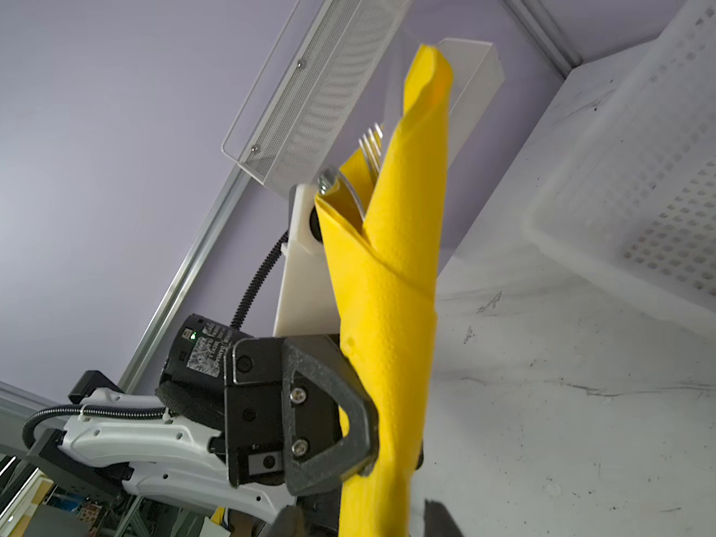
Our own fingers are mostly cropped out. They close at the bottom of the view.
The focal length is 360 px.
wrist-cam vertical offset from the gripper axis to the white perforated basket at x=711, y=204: 21 mm up.
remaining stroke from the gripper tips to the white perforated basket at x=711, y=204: 283 mm.
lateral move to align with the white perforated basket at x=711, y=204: 337 mm right.
